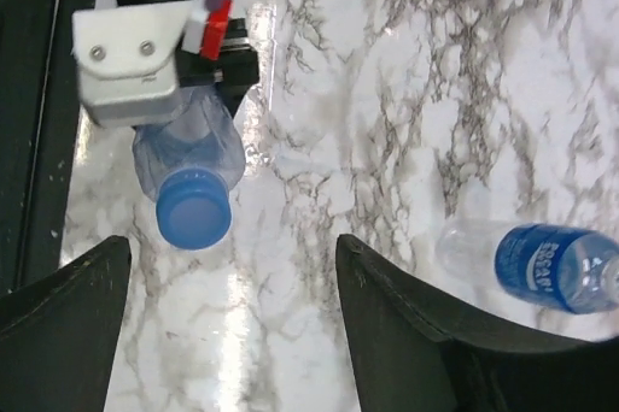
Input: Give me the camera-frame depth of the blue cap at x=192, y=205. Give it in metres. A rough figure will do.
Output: Around 0.20 m.
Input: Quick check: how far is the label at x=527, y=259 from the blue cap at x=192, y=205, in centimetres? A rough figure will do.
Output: Around 28 cm.
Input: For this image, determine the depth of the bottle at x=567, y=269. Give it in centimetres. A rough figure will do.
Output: Around 32 cm.
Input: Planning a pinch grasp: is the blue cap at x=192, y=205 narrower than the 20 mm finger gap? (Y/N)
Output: N.
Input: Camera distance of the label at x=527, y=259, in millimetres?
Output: Around 352 mm.
